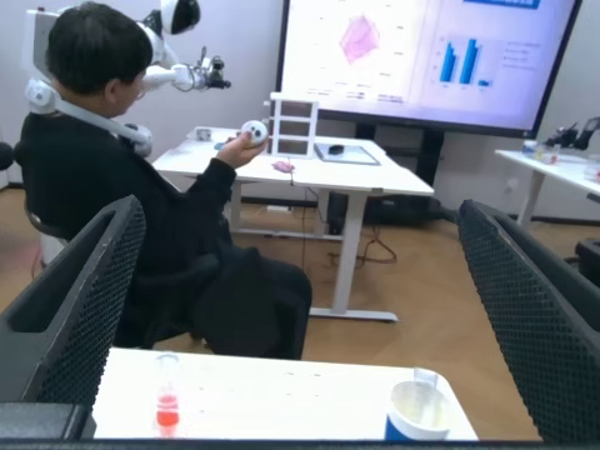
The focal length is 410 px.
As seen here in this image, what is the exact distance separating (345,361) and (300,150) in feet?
3.366

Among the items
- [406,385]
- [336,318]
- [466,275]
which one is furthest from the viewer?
[466,275]

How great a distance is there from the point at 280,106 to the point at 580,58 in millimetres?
2378

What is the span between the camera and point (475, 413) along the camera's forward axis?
5.035 ft

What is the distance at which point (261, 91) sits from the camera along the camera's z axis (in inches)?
118.36

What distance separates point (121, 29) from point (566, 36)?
3030 millimetres

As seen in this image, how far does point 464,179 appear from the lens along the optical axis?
11.262 feet

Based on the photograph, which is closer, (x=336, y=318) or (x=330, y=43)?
(x=336, y=318)

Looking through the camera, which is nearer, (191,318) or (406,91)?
(191,318)

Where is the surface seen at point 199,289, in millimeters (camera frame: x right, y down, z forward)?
(-262, 167, 1037)

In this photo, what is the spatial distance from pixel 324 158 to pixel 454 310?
105.5 cm

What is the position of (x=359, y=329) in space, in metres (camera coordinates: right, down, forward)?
(0.279, 0.497, 1.949)

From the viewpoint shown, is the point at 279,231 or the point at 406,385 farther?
the point at 279,231

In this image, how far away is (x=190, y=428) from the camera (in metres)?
0.501

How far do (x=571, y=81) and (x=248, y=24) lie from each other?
2.356m

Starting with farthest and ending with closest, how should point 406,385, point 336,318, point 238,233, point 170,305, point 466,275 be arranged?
point 238,233, point 466,275, point 336,318, point 170,305, point 406,385

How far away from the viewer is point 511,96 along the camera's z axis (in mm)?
2954

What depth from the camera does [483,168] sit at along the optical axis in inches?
134.12

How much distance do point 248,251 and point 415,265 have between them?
70.93 inches

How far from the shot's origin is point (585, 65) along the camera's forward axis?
3.010 m

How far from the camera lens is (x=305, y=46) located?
2780 mm

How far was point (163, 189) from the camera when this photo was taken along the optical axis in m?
0.954

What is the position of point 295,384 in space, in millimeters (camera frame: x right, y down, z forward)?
(-7, 238, 603)
